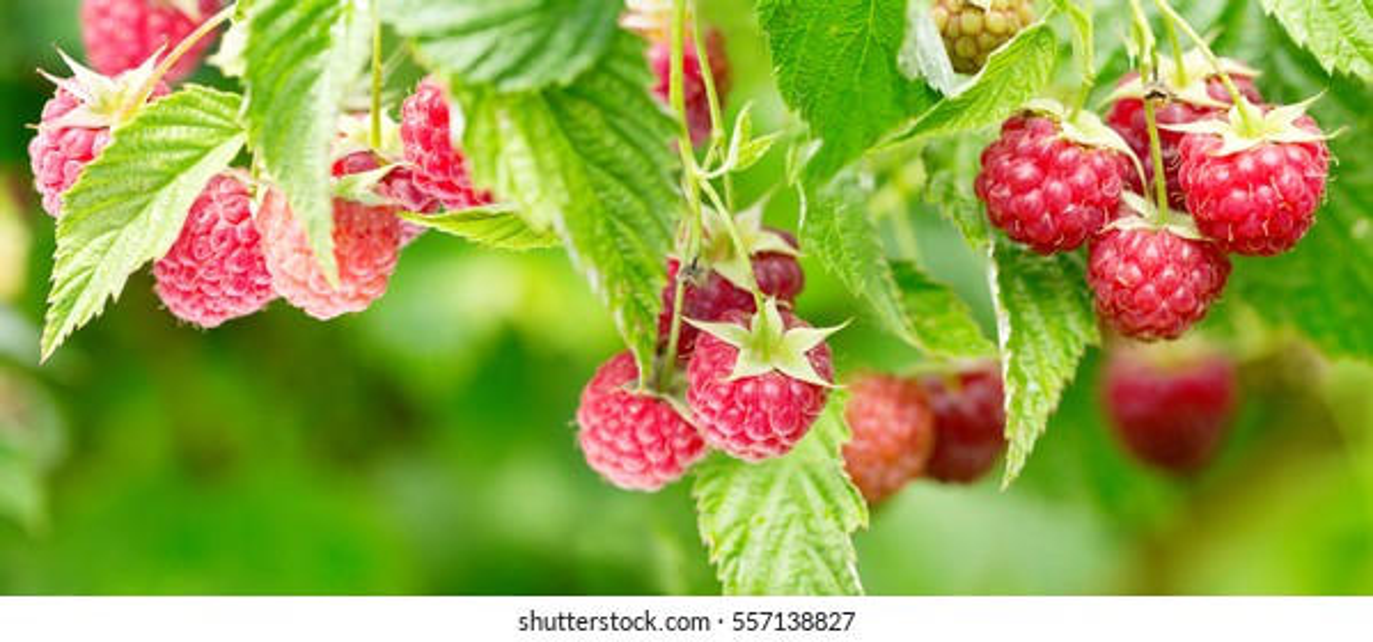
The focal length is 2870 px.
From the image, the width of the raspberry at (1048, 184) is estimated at 2.0 centimeters.
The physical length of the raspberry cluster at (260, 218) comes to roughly 6.1 centimeters.
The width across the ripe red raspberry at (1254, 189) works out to 1.9 centimeters.
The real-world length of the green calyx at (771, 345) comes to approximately 2.2 centimeters.
